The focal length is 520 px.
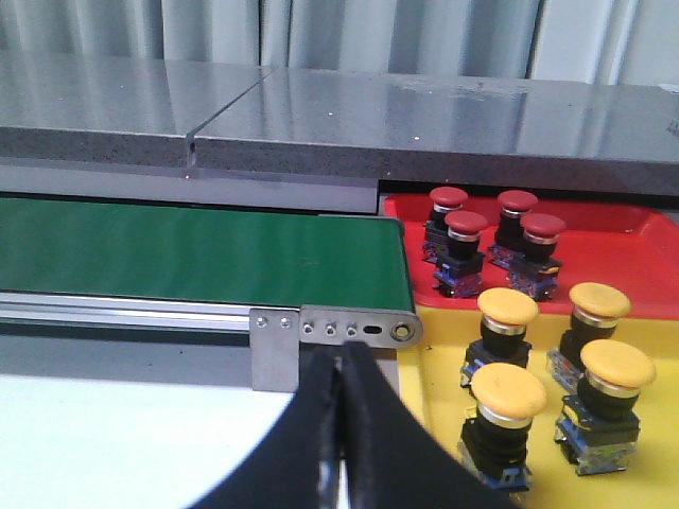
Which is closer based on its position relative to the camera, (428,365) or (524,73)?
(428,365)

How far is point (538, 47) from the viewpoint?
3.848 feet

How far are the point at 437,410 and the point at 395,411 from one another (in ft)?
0.972

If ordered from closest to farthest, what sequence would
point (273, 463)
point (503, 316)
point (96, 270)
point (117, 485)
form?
1. point (273, 463)
2. point (117, 485)
3. point (503, 316)
4. point (96, 270)

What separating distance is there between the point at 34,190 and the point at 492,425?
2.048ft

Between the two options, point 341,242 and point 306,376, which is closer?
point 306,376

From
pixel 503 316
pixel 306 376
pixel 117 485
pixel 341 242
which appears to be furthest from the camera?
pixel 341 242

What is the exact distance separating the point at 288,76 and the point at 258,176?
487 mm

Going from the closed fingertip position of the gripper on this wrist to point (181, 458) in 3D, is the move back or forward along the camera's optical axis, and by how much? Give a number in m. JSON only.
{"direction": "forward", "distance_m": 0.201}

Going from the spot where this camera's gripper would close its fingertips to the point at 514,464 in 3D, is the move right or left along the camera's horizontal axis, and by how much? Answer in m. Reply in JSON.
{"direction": "right", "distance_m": 0.092}

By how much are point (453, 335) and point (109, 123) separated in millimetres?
491

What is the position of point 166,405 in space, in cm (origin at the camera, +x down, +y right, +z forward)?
(11.1, -11.6, 35.7)

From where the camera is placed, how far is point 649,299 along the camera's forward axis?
501 millimetres

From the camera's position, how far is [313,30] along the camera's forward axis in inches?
46.71

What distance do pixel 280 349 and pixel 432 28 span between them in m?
1.052

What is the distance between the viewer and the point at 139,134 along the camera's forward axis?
610mm

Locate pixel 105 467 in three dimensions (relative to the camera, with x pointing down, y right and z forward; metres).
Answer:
(0.133, -0.136, 0.311)

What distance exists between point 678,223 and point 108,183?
67.2 cm

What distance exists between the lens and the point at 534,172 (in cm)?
60.1

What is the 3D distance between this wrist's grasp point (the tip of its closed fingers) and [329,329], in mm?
229

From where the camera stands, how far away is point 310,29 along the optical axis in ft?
3.873

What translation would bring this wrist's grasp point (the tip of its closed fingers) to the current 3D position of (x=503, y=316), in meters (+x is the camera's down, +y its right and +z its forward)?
(0.015, 0.104, 0.218)

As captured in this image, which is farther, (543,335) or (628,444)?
(543,335)

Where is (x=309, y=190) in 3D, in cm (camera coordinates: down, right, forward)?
(-6.4, -3.4, 64.4)

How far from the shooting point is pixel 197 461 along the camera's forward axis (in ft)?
1.039

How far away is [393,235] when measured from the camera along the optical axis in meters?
0.447

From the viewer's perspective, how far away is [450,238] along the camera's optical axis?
46.8 centimetres
